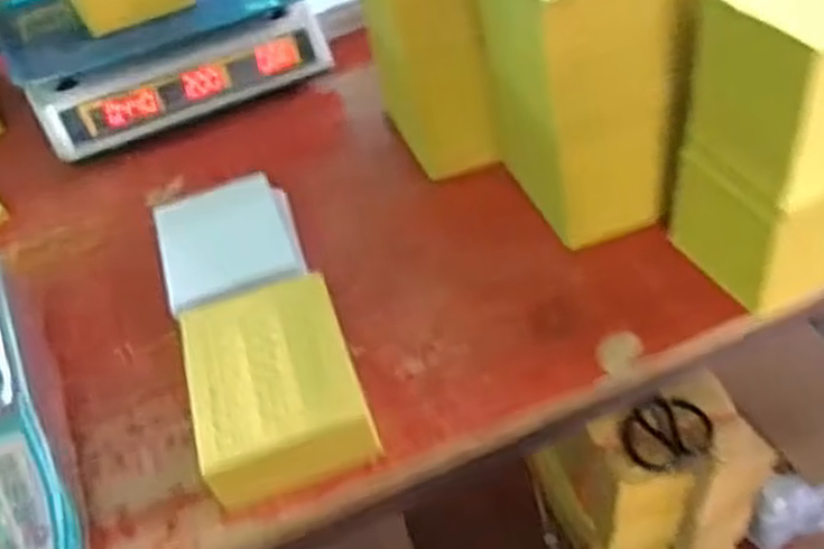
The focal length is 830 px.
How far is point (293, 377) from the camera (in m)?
0.606
